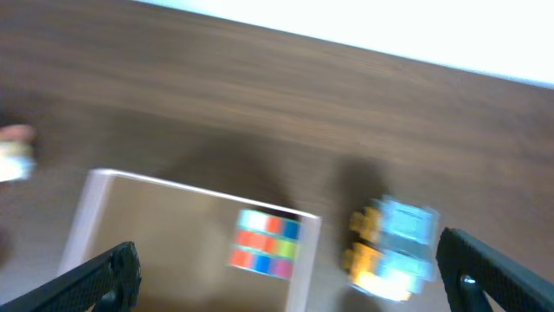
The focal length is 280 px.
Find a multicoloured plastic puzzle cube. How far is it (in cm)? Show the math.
Position in the image: (266, 238)
Edge pixels: (236, 237), (296, 250)
Size in the image = sqrt((296 - 236)^2 + (250 - 237)^2) = 61 px
Actual size: about 5.9 cm
Depth = focal length * actual size / size in the image = 280 * 5.9 / 61 = 27.1 cm
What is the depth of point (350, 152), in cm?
34.9
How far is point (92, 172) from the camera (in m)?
0.332
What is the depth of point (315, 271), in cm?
32.4
